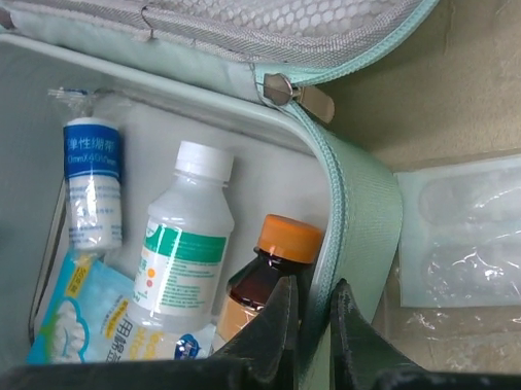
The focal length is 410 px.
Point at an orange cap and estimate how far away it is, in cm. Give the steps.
Location: (288, 239)
Edge pixels: (285, 259), (296, 220)
Size in pixels = √((296 − 285)² + (259 − 220)²) = 41 px
Actual size ≈ 1.8 cm
Depth = focal length × actual size / size in pixels = 410 × 1.8 / 41 = 18.0 cm
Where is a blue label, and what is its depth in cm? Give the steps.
Location: (92, 146)
Edge pixels: (65, 152), (118, 152)
Size in pixels = 118 − 65 = 53 px
Actual size ≈ 3.2 cm
Depth = focal length × actual size / size in pixels = 410 × 3.2 / 53 = 24.8 cm
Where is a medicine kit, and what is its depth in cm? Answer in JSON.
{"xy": [220, 69], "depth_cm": 16.1}
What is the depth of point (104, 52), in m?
0.19
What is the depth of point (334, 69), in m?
0.14
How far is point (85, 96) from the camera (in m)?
0.28
